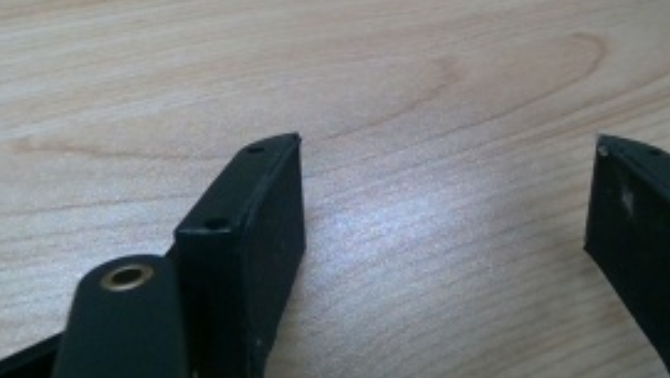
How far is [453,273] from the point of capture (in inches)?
4.16

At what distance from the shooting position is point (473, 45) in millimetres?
133

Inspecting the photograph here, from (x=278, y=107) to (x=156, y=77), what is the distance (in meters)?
0.030

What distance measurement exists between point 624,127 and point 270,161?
8.8 centimetres

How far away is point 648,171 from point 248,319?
0.196 feet

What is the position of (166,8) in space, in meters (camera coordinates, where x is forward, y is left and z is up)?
(0.139, 0.043, 0.046)

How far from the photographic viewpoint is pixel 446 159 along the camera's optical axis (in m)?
0.118

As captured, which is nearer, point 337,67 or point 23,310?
point 23,310

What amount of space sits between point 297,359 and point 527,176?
0.201 ft

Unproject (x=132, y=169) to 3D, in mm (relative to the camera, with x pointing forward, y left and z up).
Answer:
(118, 42, 4)

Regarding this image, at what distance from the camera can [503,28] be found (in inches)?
5.35

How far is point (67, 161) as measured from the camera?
0.391 feet

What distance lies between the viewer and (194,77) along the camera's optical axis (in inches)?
5.07

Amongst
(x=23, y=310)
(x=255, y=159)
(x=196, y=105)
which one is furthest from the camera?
(x=196, y=105)

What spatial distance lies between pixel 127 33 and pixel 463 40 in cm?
8.4

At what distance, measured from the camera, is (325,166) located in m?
0.117

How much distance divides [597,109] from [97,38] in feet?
0.403

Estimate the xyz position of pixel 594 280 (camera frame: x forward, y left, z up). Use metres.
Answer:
(0.103, -0.052, -0.018)

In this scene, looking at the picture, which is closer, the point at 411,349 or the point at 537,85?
the point at 411,349

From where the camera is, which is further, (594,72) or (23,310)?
(594,72)

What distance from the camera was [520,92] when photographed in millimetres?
126

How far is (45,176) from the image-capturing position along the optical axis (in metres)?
0.118

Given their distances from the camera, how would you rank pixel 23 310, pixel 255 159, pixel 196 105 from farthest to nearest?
pixel 196 105 → pixel 23 310 → pixel 255 159
